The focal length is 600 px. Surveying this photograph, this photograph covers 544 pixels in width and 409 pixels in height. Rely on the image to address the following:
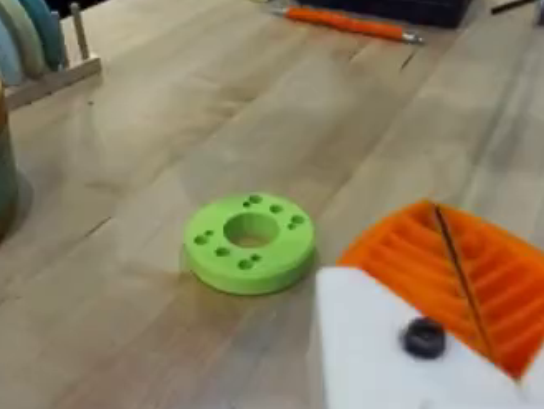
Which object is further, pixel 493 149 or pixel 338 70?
pixel 338 70

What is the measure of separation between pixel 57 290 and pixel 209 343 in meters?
0.112

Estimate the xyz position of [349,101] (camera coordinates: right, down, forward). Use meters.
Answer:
(0.079, -0.104, 0.606)

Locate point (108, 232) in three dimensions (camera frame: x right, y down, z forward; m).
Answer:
(-0.119, 0.020, 0.444)

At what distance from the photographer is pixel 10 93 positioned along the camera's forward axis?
58.1 centimetres

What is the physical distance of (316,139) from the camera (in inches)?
21.55

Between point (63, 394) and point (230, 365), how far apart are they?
9.2 centimetres

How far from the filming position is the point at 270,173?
50.4 cm

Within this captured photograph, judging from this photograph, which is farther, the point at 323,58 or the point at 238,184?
the point at 323,58

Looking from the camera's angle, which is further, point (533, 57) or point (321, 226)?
point (533, 57)

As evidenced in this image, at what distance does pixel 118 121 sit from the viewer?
1.877 ft

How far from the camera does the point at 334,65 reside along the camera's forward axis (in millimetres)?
677

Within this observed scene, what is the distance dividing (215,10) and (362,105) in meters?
0.317

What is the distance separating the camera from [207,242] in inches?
16.13

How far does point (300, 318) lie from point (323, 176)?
0.158 metres

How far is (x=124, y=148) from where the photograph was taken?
21.05 inches

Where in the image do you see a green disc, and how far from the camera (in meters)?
(248, 240), 0.429 meters

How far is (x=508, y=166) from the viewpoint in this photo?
0.513 m
